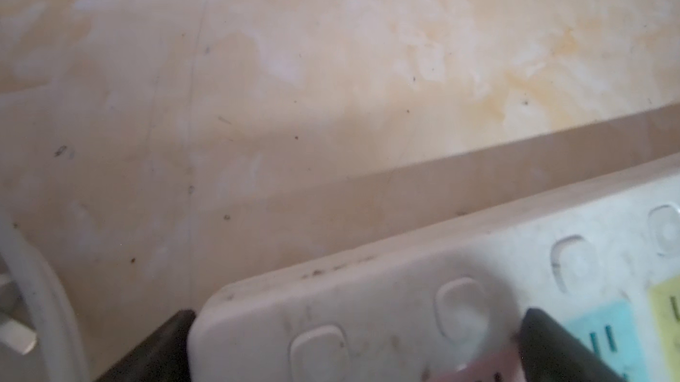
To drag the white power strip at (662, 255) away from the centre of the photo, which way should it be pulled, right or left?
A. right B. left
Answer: A
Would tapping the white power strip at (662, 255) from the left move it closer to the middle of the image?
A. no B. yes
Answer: A
